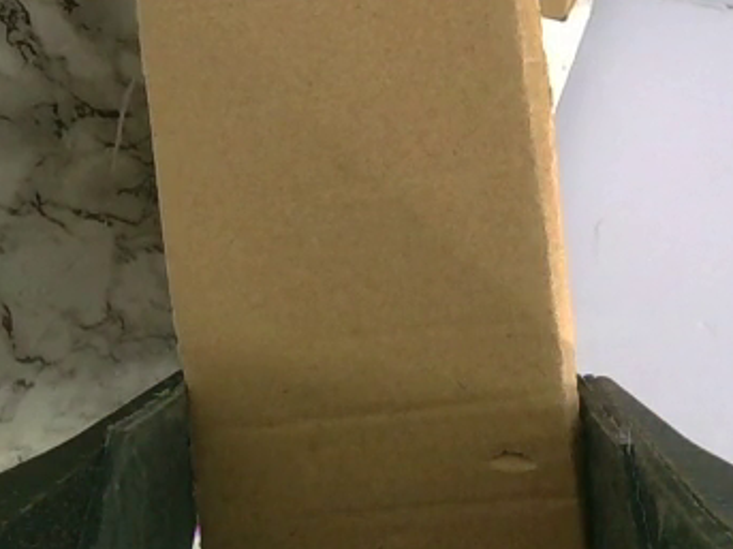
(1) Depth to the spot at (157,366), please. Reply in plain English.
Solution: Looks like 28.2 centimeters.
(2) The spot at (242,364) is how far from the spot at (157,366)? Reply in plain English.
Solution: Roughly 15.8 centimeters in a straight line.
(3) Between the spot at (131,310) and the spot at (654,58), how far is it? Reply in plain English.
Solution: Just about 71.1 centimeters.
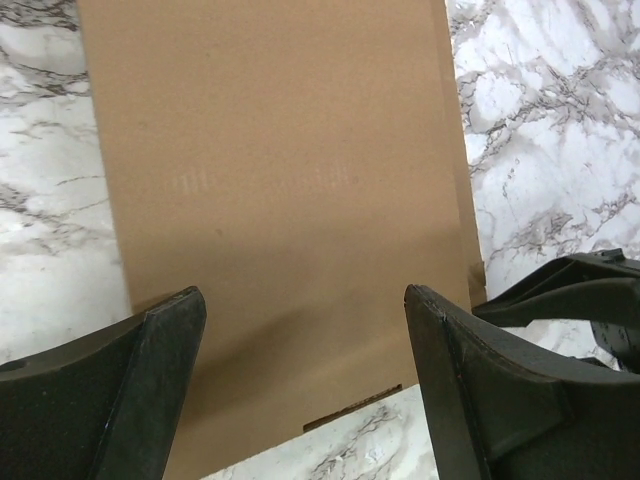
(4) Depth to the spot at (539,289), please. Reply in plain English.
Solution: Looks like 23.6 centimeters.
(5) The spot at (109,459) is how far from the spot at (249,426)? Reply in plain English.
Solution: Roughly 9.0 centimeters in a straight line.
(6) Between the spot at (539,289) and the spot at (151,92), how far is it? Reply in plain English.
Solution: Just about 23.1 centimeters.
